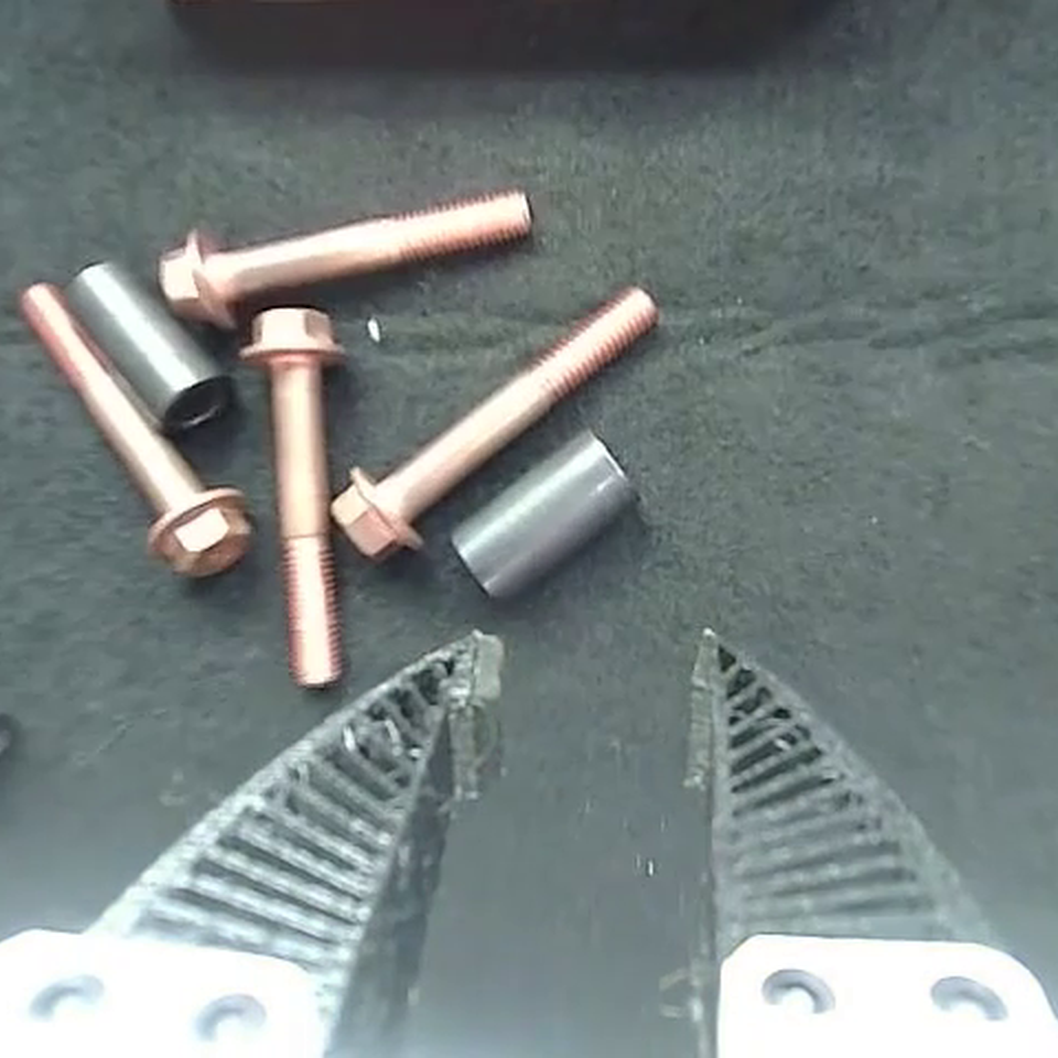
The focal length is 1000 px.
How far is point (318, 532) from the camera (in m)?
0.208
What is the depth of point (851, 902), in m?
0.087
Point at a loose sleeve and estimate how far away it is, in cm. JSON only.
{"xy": [543, 514], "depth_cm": 19.6}
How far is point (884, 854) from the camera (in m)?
0.092
